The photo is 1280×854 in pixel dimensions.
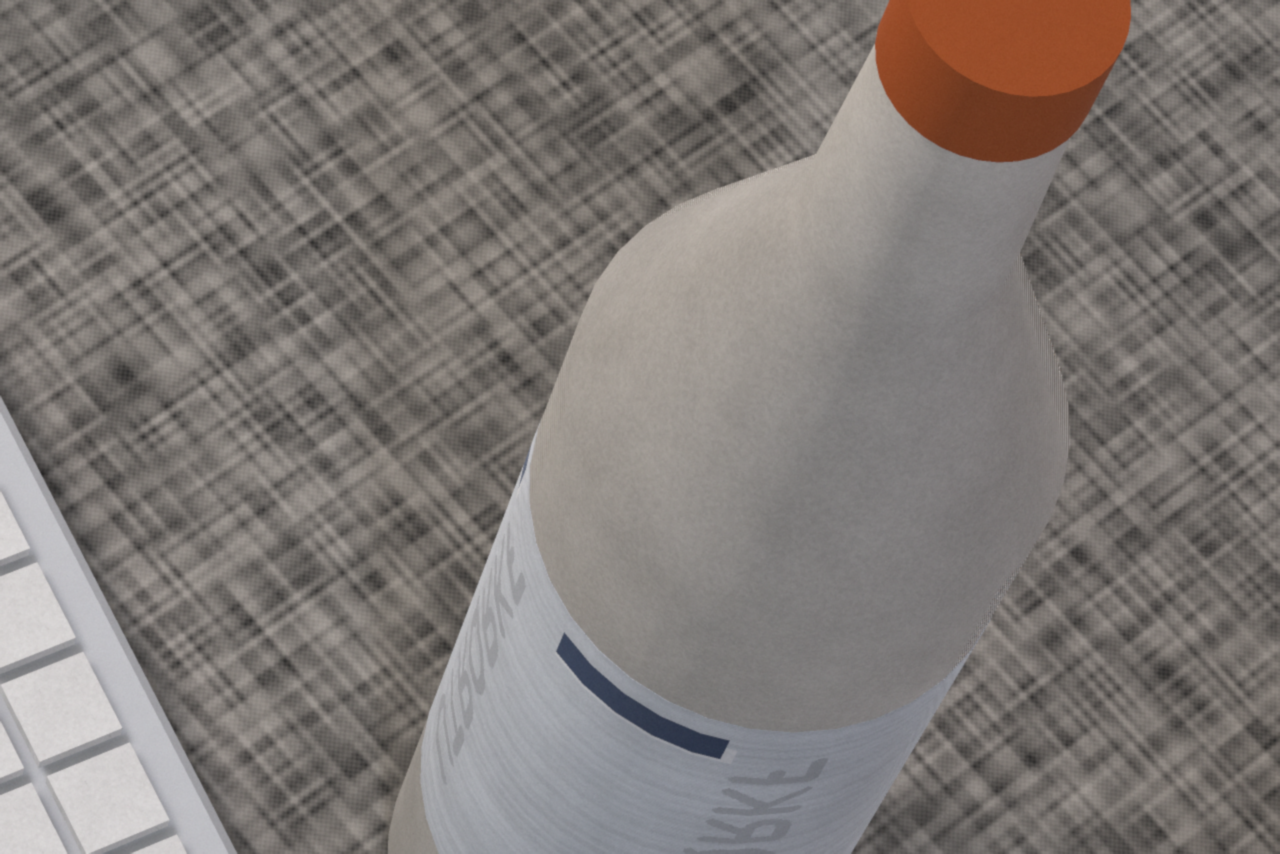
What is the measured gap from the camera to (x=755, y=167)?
99.2 cm

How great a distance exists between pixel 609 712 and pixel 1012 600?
0.193 m

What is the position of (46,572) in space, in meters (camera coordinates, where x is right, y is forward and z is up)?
(-0.106, 0.909, -0.026)

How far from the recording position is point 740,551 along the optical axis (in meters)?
0.731

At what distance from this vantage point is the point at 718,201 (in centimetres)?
74.0

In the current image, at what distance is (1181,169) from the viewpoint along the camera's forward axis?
1010mm

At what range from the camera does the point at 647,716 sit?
0.776 meters

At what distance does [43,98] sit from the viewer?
3.177ft

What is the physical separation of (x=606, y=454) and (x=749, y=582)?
28 mm

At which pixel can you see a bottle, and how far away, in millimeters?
(778,475), 722 millimeters

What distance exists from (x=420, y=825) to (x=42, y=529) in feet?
0.302

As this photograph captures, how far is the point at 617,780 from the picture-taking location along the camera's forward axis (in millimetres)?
798

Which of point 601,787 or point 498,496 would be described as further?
point 498,496

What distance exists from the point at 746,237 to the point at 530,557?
8.4 cm

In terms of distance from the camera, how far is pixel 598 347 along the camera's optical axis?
0.745 metres

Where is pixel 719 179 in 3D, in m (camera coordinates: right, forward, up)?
(0.015, 0.989, 0.048)

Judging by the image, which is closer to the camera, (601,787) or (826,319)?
(826,319)

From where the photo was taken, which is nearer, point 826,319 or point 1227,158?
point 826,319
